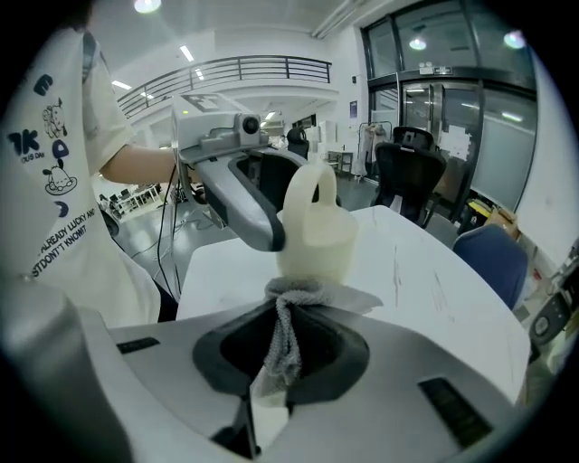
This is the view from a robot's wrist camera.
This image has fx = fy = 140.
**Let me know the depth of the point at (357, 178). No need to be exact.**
3.34 m

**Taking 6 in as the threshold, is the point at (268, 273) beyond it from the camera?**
yes

